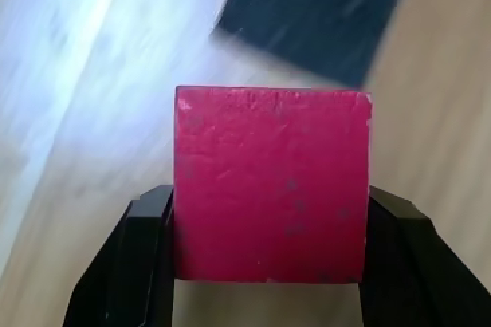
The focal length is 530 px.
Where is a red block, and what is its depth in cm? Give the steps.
Position in the image: (271, 161)
Edge pixels: (175, 183), (368, 188)
Apparent size = sqrt((368 - 175)^2 + (188 - 183)^2) = 193 px
Physical size: about 4.0 cm
Depth = focal length * physical size / apparent size = 530 * 4.0 / 193 = 11.0 cm
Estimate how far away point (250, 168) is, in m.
0.110
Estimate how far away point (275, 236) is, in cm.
11.1
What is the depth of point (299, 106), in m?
0.108
